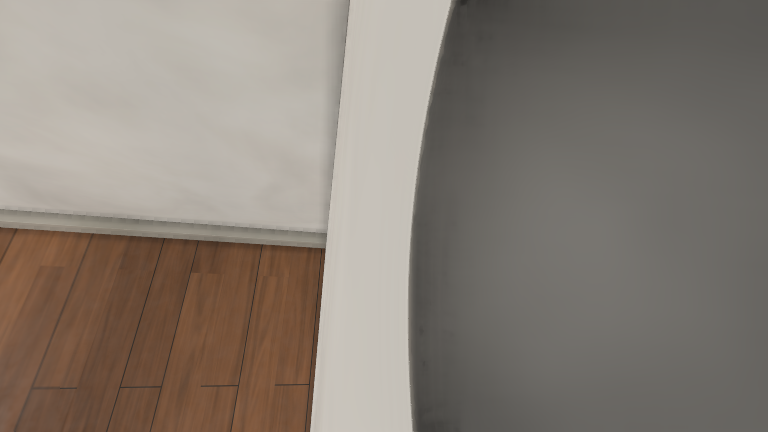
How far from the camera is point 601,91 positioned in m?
0.077

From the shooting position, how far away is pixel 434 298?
0.583 feet

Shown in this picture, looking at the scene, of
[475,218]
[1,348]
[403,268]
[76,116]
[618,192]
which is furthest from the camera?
[1,348]

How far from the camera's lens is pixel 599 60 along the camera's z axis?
0.257 ft

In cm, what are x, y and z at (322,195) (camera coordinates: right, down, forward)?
(-21.7, -7.2, 107.0)

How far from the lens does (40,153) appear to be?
2.766 feet

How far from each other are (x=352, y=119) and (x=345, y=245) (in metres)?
0.045

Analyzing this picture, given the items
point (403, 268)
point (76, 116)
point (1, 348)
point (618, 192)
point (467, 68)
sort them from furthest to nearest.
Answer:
point (1, 348) → point (76, 116) → point (467, 68) → point (618, 192) → point (403, 268)

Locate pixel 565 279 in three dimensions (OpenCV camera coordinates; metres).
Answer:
(0.050, 0.017, 0.083)

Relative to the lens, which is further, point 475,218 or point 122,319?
point 122,319

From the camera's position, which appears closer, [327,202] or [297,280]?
[327,202]

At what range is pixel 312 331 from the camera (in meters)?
1.355

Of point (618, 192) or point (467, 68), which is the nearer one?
point (618, 192)

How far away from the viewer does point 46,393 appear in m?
1.101

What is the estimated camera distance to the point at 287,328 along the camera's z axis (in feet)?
4.394

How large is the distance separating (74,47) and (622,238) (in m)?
0.817

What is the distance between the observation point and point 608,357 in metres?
0.069

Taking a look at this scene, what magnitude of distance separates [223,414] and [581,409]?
1.485 m

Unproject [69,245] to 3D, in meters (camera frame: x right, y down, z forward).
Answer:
(-1.337, 0.125, 1.290)

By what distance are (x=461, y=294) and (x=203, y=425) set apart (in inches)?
57.49

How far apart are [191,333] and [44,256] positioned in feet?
2.252

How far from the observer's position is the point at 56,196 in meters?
1.098

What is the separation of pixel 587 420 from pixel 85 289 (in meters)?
1.747
